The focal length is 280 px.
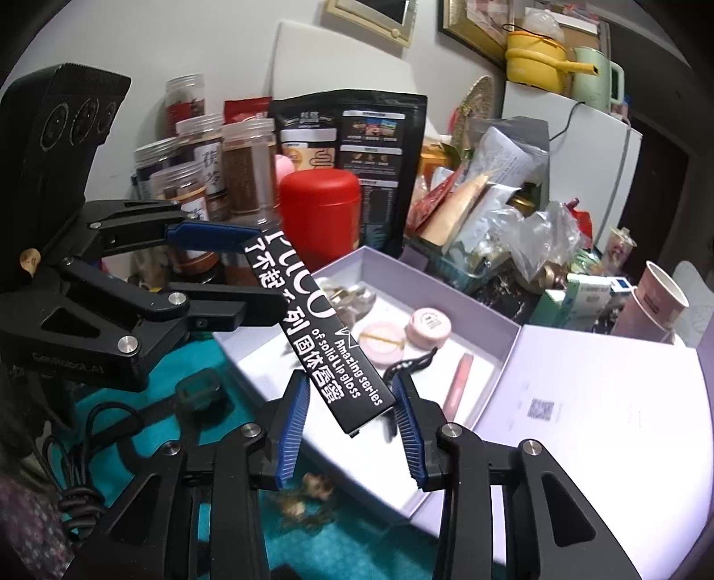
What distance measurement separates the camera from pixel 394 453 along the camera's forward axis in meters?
0.211

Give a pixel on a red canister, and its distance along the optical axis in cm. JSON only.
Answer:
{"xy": [319, 201], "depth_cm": 28.8}

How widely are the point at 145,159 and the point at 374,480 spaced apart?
40.0 centimetres

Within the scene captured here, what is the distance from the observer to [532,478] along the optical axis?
0.166 ft

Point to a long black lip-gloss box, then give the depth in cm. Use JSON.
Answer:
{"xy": [313, 330], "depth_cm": 12.1}

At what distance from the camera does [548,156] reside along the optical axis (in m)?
0.368

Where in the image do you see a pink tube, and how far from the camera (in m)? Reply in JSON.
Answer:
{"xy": [460, 379], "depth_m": 0.254}

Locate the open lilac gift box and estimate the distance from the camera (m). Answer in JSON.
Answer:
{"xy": [487, 312], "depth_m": 0.276}

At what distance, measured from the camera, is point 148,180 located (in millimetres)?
229

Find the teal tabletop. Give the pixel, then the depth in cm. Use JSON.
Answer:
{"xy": [366, 536], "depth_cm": 15.5}

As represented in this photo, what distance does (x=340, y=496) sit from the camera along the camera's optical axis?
18.1 centimetres

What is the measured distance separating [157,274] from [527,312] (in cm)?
57.5

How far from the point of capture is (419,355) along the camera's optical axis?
0.961 ft

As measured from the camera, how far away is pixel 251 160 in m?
0.240

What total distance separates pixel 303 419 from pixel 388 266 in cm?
27.0

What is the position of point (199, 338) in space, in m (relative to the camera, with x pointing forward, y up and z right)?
(0.297, -0.041, -0.185)

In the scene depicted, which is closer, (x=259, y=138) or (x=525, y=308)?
(x=259, y=138)

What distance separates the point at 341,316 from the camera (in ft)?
0.931

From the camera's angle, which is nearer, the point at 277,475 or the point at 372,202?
the point at 277,475

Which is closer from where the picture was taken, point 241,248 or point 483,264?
point 241,248

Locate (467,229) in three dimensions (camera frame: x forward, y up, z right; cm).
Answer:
(37.0, 11.2, 17.2)

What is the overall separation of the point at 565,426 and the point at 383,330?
0.210m

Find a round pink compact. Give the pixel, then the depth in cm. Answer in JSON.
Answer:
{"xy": [427, 329], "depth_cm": 29.4}
